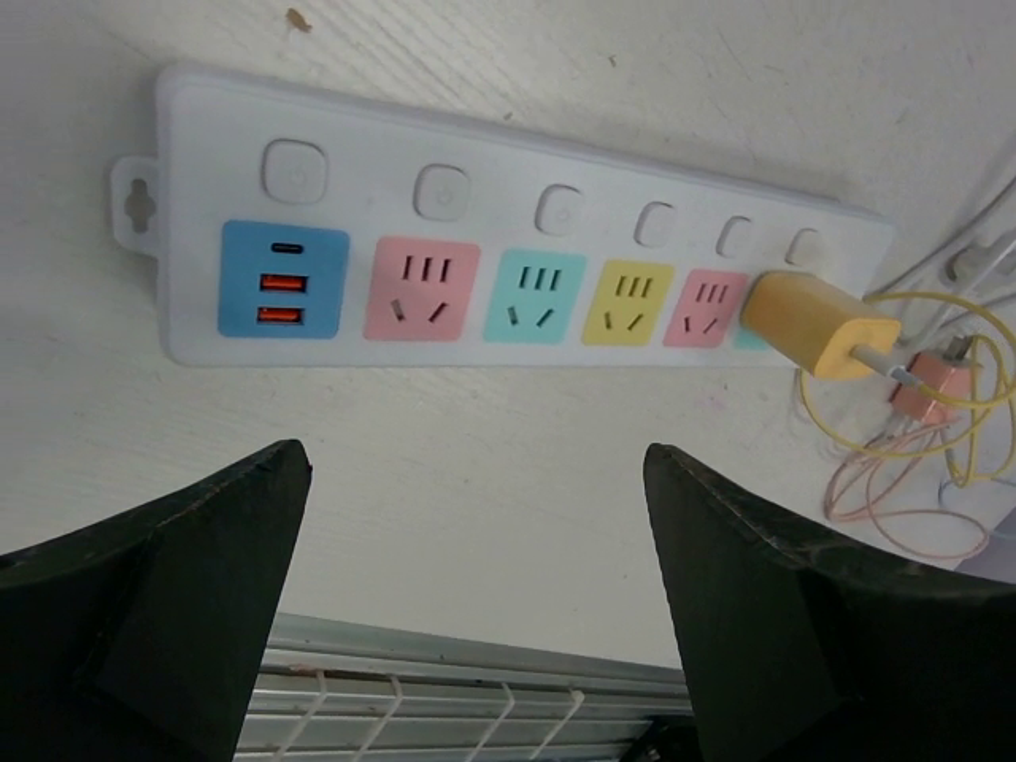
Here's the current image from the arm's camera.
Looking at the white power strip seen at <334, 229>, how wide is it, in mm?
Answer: Something like 77 millimetres.
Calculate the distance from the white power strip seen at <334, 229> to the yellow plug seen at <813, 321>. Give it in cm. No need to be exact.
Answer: Just about 18 centimetres.
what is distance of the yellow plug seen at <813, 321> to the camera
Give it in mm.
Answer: 239 millimetres or so.
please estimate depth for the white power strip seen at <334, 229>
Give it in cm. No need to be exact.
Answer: 17 centimetres, roughly.
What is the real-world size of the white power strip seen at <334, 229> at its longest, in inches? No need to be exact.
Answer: 9 inches, roughly.
